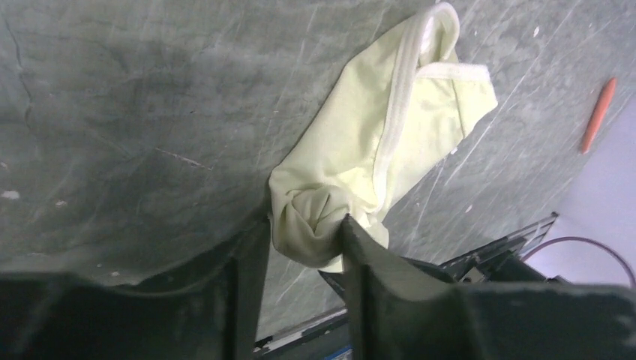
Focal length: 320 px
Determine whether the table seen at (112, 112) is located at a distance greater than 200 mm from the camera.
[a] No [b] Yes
a
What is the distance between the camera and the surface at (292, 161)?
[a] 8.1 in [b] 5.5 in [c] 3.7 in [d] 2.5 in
b
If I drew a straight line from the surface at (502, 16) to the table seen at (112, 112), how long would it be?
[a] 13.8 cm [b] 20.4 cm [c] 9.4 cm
b
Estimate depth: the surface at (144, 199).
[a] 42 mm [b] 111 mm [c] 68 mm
b
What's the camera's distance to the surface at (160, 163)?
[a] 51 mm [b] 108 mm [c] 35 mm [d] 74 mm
b
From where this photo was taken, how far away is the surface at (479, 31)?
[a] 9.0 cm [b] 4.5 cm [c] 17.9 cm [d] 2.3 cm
c
